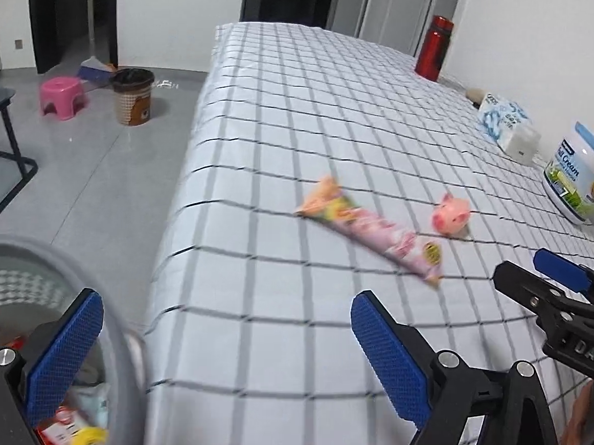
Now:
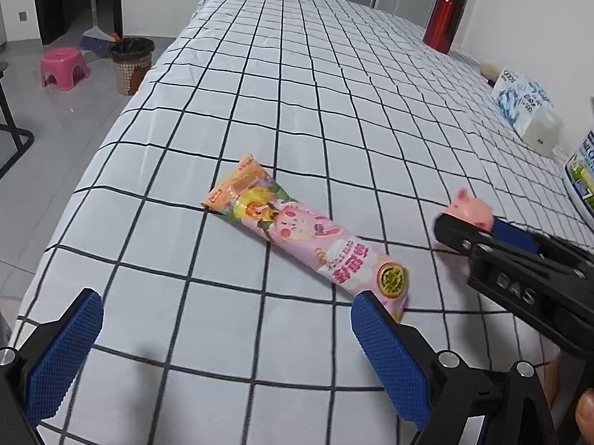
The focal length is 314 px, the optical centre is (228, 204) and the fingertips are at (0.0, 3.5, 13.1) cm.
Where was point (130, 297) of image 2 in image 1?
[267, 280]
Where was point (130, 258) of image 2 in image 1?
[260, 252]
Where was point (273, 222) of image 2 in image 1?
[355, 221]
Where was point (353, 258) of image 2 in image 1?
[408, 240]
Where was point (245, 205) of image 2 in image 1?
[334, 210]
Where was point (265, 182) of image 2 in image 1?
[339, 195]
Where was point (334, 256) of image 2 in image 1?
[396, 240]
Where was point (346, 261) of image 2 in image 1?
[404, 243]
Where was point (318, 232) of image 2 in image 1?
[382, 226]
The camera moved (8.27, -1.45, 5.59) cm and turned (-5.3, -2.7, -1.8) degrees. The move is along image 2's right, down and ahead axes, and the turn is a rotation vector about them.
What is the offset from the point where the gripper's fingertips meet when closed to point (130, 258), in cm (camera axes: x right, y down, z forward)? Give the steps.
Match in image 1: (260, 252)
Lens distortion: small
Corrected for the turn = (260, 252) rotated by (5.3, 2.7, 1.8) degrees = (274, 224)
Disparity in x = 274 - 130 = 144 px
Pixels from centre = 274 - 228 = 46 px
Depth = (focal length * move right - pixels from centre * move ahead) / disparity = (314 * 8.27 - 46 * 5.59) / 144 = (2596.78 - 257.14) / 144 = 2339.64 / 144 = 16.2 cm
Right of the camera: about -5.3 cm
Down from the camera: about 2.9 cm
From the fingertips = (right, down, depth) - fingertips = (-5.3, 2.9, 16.2) - (0.0, 3.5, 13.1) = (-5.3, -0.6, 3.1) cm
Between the fingers? no
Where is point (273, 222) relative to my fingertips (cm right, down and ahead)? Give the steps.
Match in image 1: (355, 221)
Lens distortion: too large to triangulate
Depth by eye: about 16.4 cm
Right of the camera = (x - centre x) * depth / focal length = (273 - 228) * 16.4 / 314 = 2.4 cm
Down from the camera = (y - centre y) * depth / focal length = (222 - 204) * 16.4 / 314 = 0.9 cm
From the fingertips = (right, down, depth) - fingertips = (2.4, 0.9, 16.4) - (0.0, 3.5, 13.1) = (2.4, -2.6, 3.3) cm
Between the fingers? no
